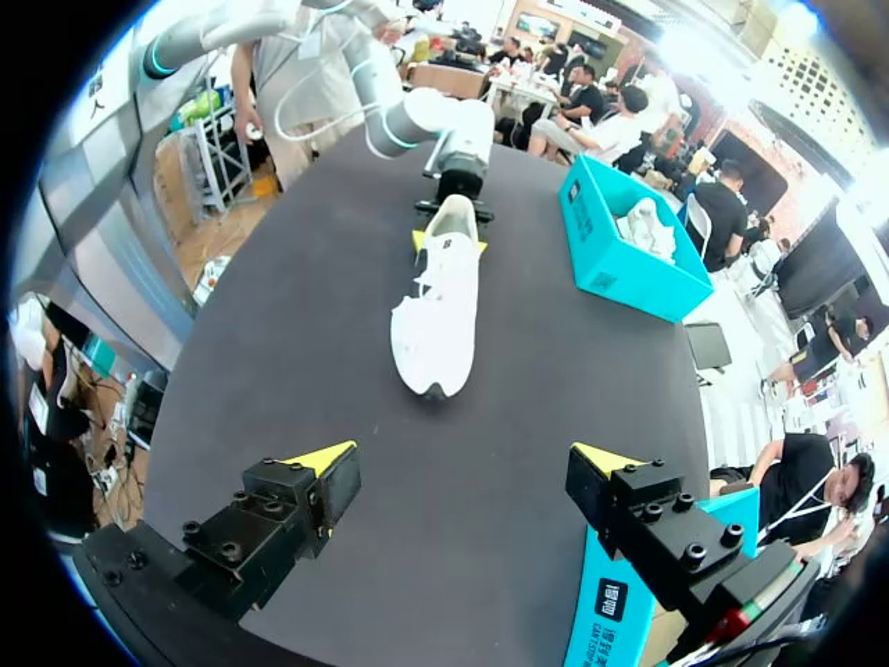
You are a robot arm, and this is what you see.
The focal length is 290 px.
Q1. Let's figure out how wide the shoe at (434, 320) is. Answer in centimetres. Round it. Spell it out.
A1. nine centimetres

